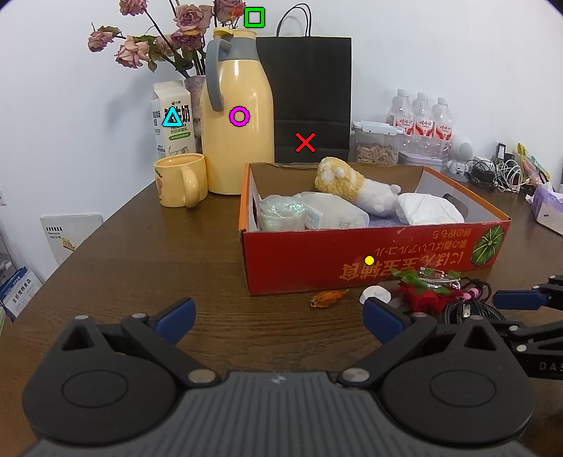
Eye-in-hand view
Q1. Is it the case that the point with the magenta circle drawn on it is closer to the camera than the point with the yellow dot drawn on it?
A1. no

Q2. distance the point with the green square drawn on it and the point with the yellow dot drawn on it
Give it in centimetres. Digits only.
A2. 65.4

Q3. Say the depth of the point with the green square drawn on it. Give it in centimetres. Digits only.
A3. 49.7

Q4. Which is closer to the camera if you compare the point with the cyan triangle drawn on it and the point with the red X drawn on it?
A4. point with the cyan triangle drawn on it

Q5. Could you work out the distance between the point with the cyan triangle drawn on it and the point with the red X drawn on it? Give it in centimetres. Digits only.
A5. 29.5

